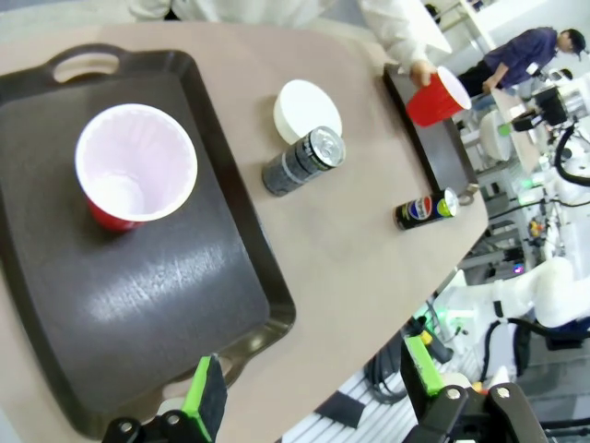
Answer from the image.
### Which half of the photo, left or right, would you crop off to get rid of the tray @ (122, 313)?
Left

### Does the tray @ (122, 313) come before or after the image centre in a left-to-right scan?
Before

